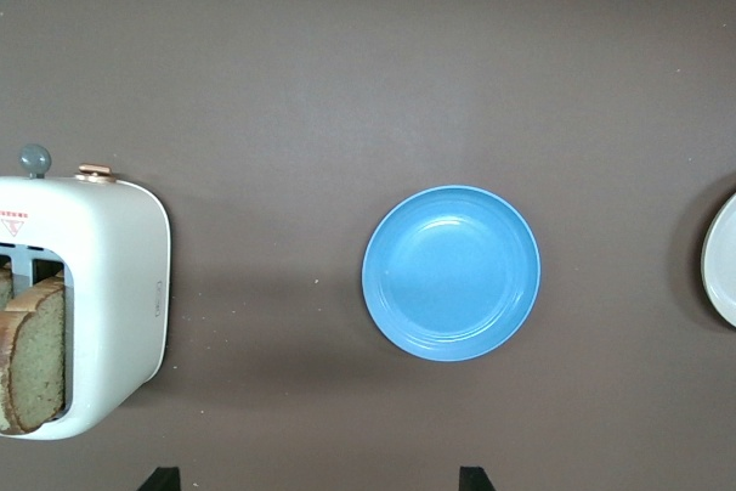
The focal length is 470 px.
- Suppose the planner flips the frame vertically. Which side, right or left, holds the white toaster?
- Left
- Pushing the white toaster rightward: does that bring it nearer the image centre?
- Yes
